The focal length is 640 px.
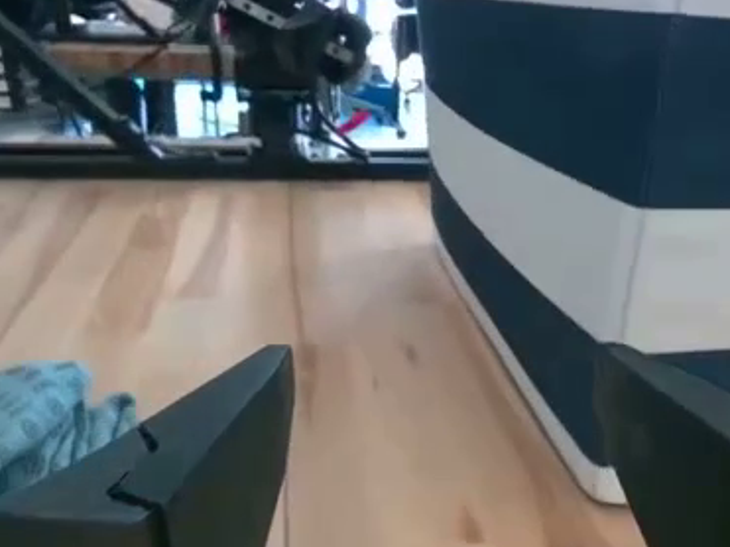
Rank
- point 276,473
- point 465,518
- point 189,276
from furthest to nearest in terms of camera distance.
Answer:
point 189,276
point 465,518
point 276,473

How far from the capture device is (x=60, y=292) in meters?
0.481

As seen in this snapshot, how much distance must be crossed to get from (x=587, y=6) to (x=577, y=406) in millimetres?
173

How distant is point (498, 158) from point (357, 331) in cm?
16.5

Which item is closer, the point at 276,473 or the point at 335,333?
the point at 276,473

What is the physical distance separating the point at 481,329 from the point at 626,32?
10.64 inches

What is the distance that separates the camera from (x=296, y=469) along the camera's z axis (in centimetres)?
32.0

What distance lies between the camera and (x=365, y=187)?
732 mm

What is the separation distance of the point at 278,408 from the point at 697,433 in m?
0.056

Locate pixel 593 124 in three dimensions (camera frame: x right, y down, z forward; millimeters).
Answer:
(86, -56, 237)

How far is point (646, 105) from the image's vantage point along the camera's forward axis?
0.208 m

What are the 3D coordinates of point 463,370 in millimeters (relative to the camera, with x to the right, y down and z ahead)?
(62, 62, 402)

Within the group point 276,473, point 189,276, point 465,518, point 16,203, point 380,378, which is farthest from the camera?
point 16,203

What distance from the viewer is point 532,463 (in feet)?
1.072

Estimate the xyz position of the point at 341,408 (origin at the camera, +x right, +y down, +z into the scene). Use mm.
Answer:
(-13, 77, 365)

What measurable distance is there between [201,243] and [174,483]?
0.525 metres

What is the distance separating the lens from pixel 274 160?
0.742 metres

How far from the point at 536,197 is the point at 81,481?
263mm

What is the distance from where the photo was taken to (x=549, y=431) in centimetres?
33.6

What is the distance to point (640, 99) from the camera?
20.9 cm

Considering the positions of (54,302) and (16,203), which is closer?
(54,302)

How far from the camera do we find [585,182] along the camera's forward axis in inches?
9.88

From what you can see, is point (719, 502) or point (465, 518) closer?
point (719, 502)
